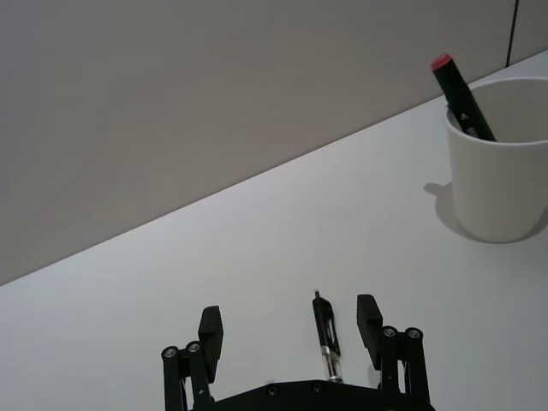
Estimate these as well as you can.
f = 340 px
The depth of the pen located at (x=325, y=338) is 256mm.
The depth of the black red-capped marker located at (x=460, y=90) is 242mm.
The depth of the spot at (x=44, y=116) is 341mm.
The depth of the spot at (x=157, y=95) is 363mm.
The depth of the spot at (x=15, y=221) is 394mm.
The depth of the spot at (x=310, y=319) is 282mm.
